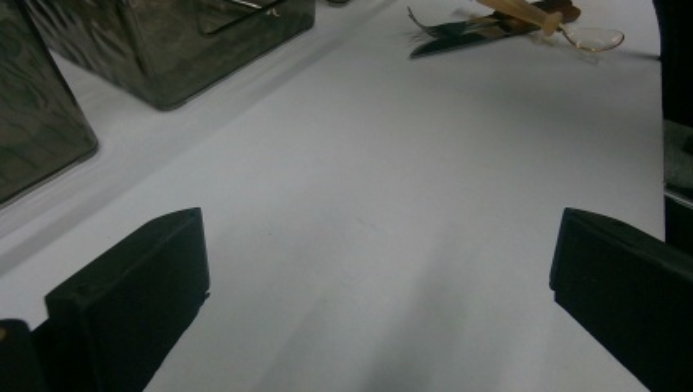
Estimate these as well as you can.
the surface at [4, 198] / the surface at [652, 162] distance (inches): 13.5
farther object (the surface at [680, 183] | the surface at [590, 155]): surface at [680, 183]
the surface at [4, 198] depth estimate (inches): 6.0
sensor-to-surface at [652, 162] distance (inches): 8.6
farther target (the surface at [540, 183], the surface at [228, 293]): surface at [540, 183]
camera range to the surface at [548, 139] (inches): 8.7
